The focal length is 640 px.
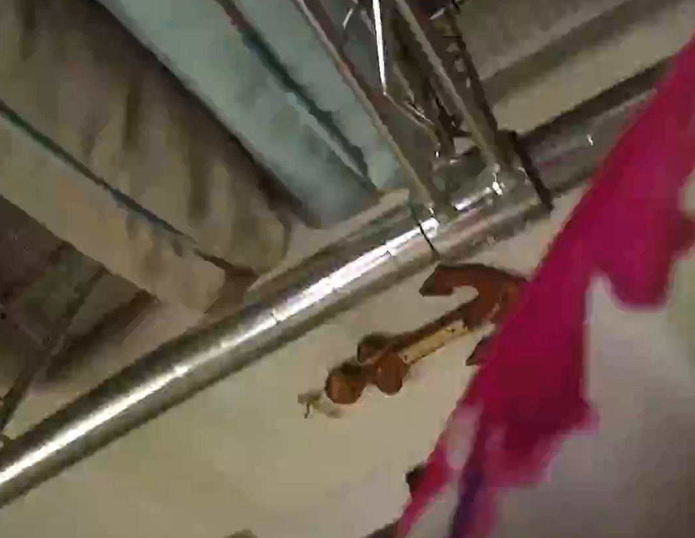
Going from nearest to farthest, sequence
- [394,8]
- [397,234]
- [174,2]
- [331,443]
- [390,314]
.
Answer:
[394,8] < [397,234] < [174,2] < [390,314] < [331,443]

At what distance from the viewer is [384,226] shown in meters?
0.234

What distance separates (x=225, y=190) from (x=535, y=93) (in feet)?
1.635

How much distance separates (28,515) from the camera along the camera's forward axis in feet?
3.572

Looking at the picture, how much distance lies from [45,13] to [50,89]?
0.093ft

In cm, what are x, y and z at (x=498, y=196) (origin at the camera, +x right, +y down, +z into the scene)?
(4.9, -2.5, 21.2)

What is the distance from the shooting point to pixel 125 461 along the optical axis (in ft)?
3.289

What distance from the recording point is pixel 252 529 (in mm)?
1086

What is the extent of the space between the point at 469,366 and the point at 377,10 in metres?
0.719

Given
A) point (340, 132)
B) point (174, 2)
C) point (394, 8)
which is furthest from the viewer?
point (340, 132)

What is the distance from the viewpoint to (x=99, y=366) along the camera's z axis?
0.930 metres

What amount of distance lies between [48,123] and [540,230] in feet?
1.971

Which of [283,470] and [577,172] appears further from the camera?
[283,470]

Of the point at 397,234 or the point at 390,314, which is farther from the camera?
the point at 390,314

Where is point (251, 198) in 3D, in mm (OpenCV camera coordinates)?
(-43, -32, 299)

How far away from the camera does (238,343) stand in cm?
25.5

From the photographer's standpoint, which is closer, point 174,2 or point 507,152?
point 507,152

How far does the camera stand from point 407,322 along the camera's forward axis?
32.77 inches

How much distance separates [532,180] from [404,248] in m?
0.050

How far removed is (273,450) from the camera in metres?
0.975

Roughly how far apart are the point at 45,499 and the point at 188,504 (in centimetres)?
24.4

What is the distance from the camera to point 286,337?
0.253m

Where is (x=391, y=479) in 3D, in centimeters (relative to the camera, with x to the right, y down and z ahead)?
(6.4, 33.7, 101.2)
